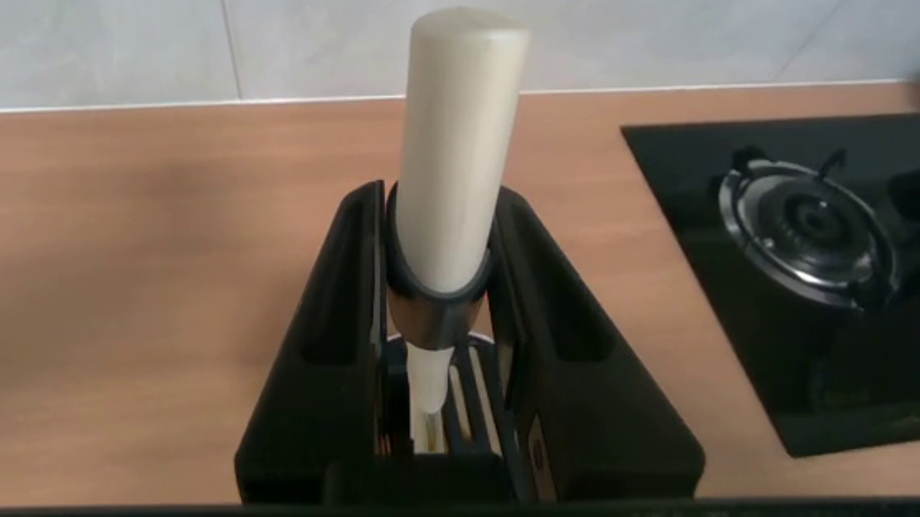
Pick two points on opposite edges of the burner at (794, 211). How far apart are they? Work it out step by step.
Physical size ≈ 21.6 cm
Edges: (753, 152), (859, 307)
Size in the image = √((859 - 753)² + (307 - 152)²) = 188 px
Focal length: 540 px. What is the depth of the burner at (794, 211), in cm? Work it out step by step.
Distance = focal length · physical size / size in the image = 540 · 21.6 / 188 = 62.0 cm
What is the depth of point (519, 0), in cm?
63.5
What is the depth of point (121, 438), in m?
0.460
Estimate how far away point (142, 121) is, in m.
0.660
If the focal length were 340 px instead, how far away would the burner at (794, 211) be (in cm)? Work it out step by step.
Distance = focal length · physical size / size in the image = 340 · 21.6 / 188 = 39.1 cm
